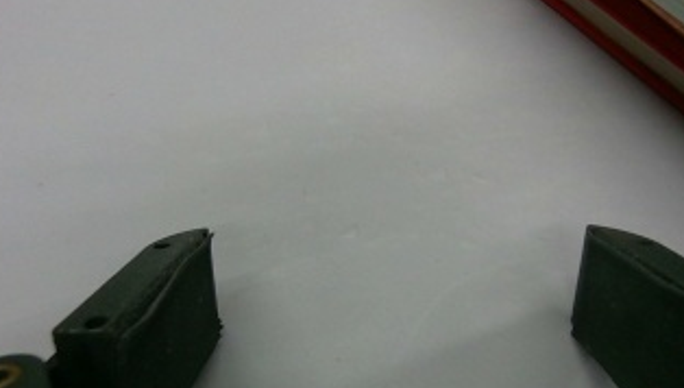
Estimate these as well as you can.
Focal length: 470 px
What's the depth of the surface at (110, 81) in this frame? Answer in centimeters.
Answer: Close to 13.9 cm.
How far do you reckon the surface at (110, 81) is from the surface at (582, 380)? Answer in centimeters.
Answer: That's roughly 14.3 cm.
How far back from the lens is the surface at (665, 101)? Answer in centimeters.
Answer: Looks like 12.9 cm.
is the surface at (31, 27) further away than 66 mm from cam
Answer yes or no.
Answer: Yes.
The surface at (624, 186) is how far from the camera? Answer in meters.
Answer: I'd estimate 0.115 m.
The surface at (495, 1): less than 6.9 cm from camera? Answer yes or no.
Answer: No.
